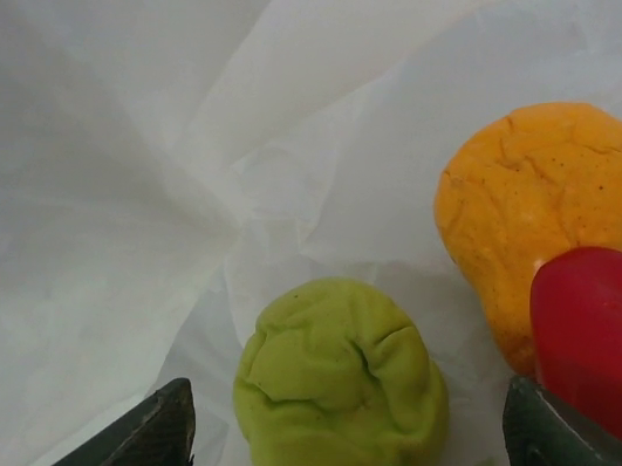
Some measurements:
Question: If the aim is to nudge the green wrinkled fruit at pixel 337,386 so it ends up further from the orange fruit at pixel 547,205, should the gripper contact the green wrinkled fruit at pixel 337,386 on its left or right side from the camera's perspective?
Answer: right

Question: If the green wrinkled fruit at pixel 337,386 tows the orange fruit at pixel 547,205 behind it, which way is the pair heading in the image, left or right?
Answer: left

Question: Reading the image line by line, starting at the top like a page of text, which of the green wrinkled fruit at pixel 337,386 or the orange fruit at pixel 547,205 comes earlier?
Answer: the orange fruit

